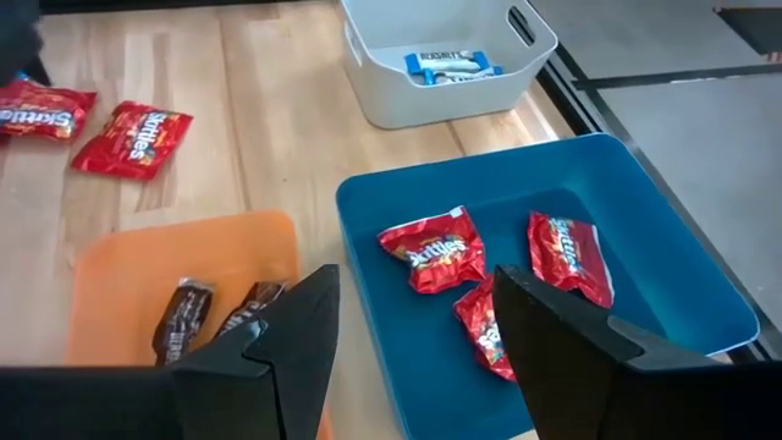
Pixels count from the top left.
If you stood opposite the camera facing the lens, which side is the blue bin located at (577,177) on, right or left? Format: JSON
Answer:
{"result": "left"}
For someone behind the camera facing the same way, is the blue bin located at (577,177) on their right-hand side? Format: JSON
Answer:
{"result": "yes"}
